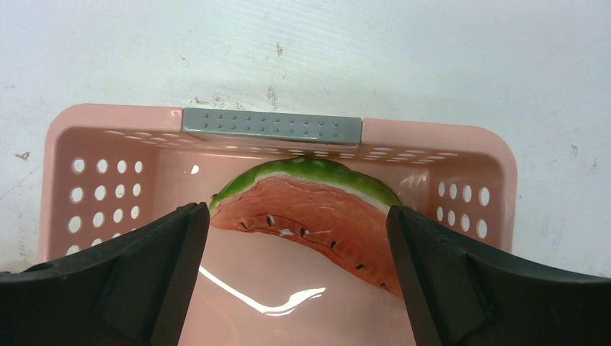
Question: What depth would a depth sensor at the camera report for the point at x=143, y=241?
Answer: About 9 centimetres

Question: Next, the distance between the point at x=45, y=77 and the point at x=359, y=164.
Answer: About 24 centimetres

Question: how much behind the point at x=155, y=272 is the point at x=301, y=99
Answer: About 12 centimetres

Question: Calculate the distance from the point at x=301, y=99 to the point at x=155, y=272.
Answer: About 15 centimetres

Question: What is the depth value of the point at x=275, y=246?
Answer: About 22 centimetres

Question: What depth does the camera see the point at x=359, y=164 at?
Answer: About 21 centimetres

